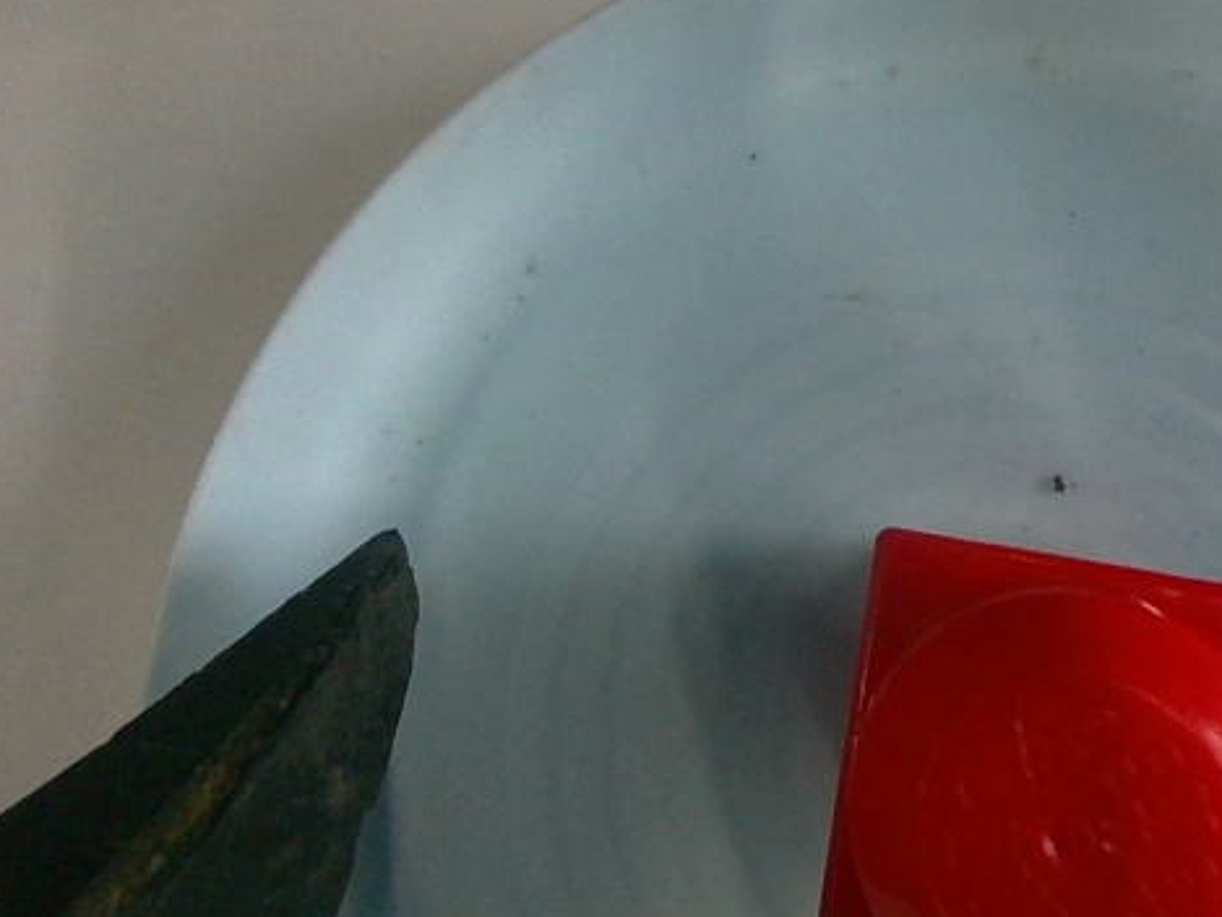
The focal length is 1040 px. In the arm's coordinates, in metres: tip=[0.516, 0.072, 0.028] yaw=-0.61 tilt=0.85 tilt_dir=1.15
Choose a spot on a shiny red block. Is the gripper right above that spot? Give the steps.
Shiny red block: at (1066, 769)
Where the gripper would land: (849, 572)
Gap right in the picture ≈ 0.018 m
Gap up in the picture ≈ -0.015 m
Picture right, in the arm's axes = (cos(yaw), sin(yaw)) = (cos(-0.61), sin(-0.61)) = (0.820, -0.573)
Picture up, in the arm's axes = (-sin(yaw), cos(yaw)) = (0.573, 0.820)
Move = gap right × picture right + gap up × picture up = 0.018 × (0.820, -0.573) + (-0.015) × (0.573, 0.820) = (0.006, -0.023) m
Target = tip + move = (0.516, 0.072) + (0.006, -0.023) = (0.522, 0.049) m
Distance to move = √(0.006² + (-0.023)²) = 0.024 m
Lined up (within 0.02 m)? 0.024 ≥ 0.02, so no
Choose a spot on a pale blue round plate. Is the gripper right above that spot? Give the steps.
Pale blue round plate: at (918, 212)
Where the gripper would land: (849, 572)
Gap right in the picture ≈ 0.007 m
Gap up in the picture ≈ 0.045 m
Picture right, in the arm's axes = (cos(yaw), sin(yaw)) = (cos(-0.61), sin(-0.61)) = (0.820, -0.573)
Picture up, in the arm's axes = (-sin(yaw), cos(yaw)) = (0.573, 0.820)
Move = gap right × picture right + gap up × picture up = 0.007 × (0.820, -0.573) + 0.045 × (0.573, 0.820) = (0.032, 0.033) m
Target = tip + move = (0.516, 0.072) + (0.032, 0.033) = (0.548, 0.105) m
Distance to move = √(0.032² + 0.033²) = 0.046 m
Lined up (within 0.02 m)? 0.046 ≥ 0.02, so no
